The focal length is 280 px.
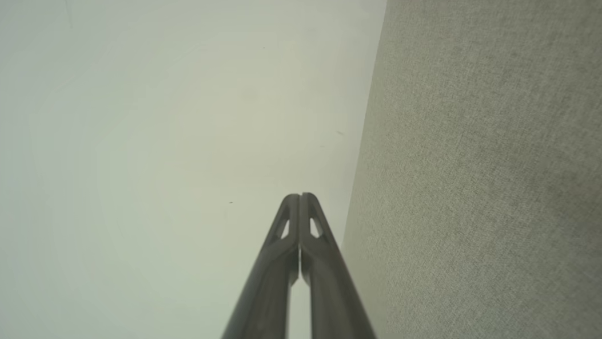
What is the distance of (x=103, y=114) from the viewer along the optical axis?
52.1 cm

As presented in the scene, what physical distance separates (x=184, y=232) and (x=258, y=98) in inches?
12.95

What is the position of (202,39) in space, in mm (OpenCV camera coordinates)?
(-176, -232, 525)

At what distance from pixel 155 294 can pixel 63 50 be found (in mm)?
520

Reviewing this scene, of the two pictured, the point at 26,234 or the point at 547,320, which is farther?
the point at 26,234

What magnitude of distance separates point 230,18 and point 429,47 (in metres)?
0.392

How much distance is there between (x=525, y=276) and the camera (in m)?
0.139

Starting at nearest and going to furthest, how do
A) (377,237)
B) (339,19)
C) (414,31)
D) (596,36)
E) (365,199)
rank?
1. (596,36)
2. (414,31)
3. (377,237)
4. (365,199)
5. (339,19)

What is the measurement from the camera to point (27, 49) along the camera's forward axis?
1.558 feet

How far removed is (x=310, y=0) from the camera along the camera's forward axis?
20.07 inches

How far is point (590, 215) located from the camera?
0.366 ft

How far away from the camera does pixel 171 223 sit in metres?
0.597

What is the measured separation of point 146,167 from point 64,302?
406 mm

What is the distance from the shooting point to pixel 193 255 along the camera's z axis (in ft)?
2.045

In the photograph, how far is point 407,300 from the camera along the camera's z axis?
9.92 inches

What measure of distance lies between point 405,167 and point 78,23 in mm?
564

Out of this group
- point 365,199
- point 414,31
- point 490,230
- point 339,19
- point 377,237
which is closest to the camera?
point 490,230

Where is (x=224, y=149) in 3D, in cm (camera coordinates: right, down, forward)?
(-15.2, -3.9, 57.1)

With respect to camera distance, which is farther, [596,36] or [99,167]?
[99,167]

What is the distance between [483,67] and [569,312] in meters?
0.149

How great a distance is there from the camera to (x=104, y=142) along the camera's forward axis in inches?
21.14

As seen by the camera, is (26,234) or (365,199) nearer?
(365,199)

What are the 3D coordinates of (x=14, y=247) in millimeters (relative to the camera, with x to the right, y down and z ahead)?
(-612, 165, 572)
